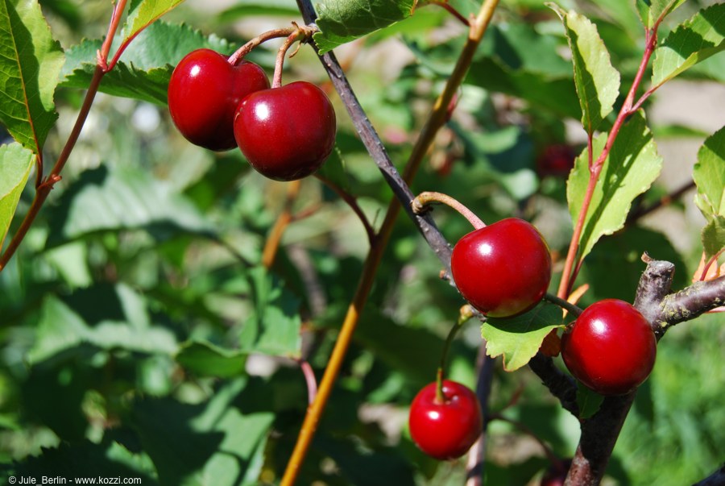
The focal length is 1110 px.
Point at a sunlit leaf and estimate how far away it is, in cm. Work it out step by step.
Location: (613, 181)
Opposite edges: (579, 257), (644, 117)
Apparent size = sqrt((644 - 579)^2 + (257 - 117)^2) = 154 px
Physical size: about 3.2 cm
Distance = focal length * physical size / apparent size = 1110 * 3.2 / 154 = 23.1 cm
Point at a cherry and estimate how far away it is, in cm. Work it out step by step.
Location: (210, 96)
Opposite edges: (189, 141), (227, 60)
Apparent size = sqrt((227 - 189)^2 + (141 - 60)^2) = 89 px
Physical size: about 1.7 cm
Distance = focal length * physical size / apparent size = 1110 * 1.7 / 89 = 21.2 cm
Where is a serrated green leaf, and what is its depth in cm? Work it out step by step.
Location: (139, 62)
Opposite edges: (60, 83), (226, 41)
Apparent size = sqrt((226 - 60)^2 + (83 - 41)^2) = 171 px
Physical size: about 3.9 cm
Distance = focal length * physical size / apparent size = 1110 * 3.9 / 171 = 25.3 cm
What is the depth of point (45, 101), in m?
0.223
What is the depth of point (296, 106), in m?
0.208
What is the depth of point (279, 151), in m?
0.207
